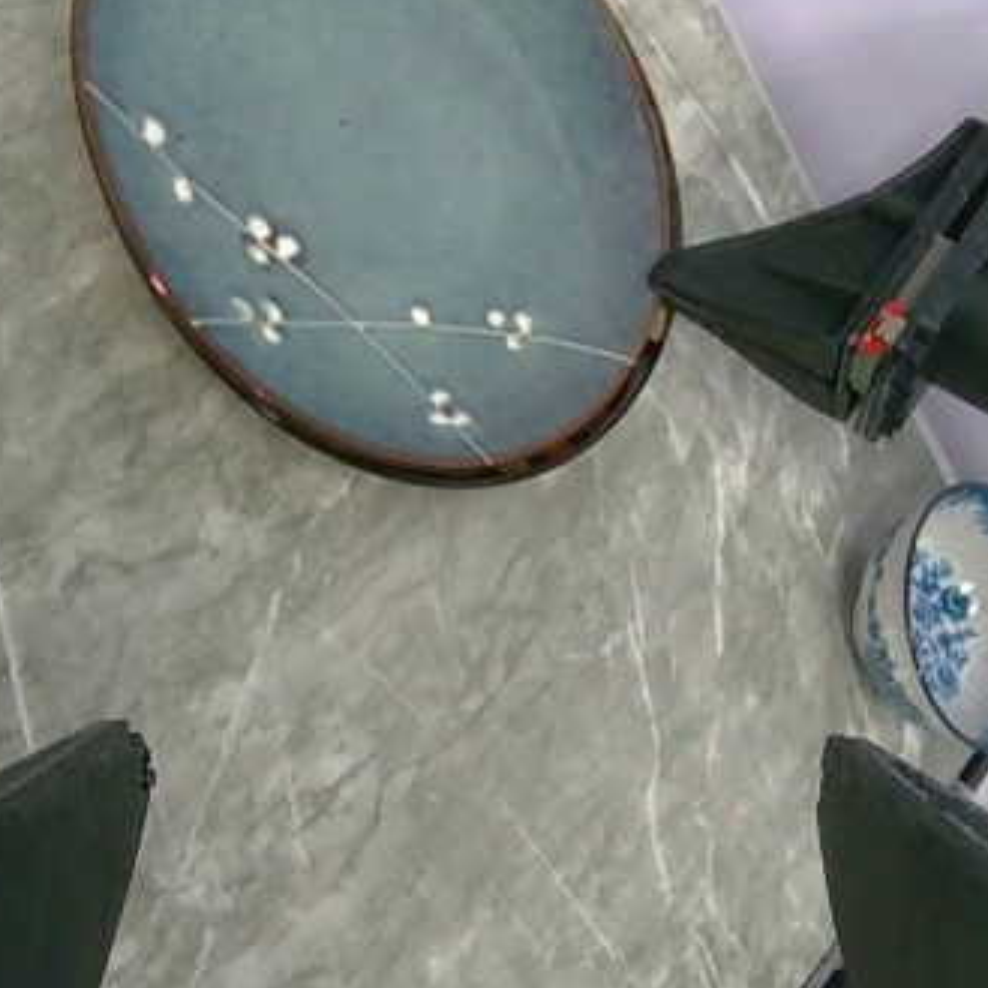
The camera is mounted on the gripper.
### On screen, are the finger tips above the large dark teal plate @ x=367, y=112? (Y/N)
N

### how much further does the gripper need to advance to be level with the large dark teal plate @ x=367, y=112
28.9cm

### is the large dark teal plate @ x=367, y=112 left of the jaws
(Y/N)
Y

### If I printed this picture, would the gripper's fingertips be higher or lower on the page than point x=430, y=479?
lower

